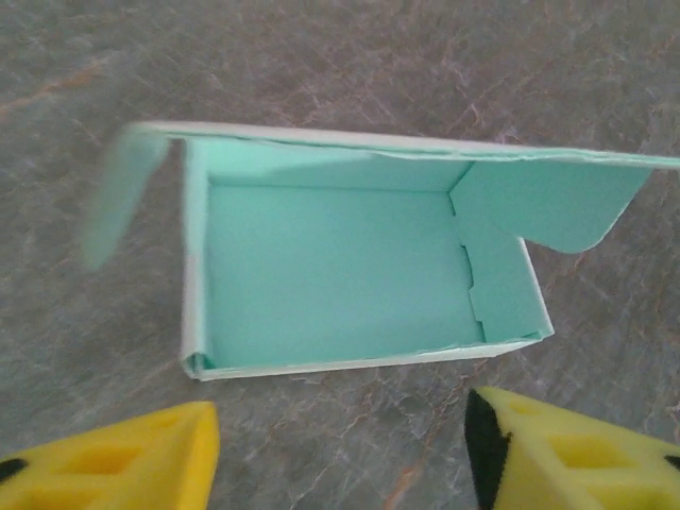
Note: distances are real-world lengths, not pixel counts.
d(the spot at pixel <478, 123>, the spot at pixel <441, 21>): 10.6cm
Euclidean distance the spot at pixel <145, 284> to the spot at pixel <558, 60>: 36.5cm
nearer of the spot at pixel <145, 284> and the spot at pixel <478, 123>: the spot at pixel <145, 284>
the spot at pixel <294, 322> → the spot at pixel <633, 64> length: 39.7cm
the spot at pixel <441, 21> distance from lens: 33.4cm
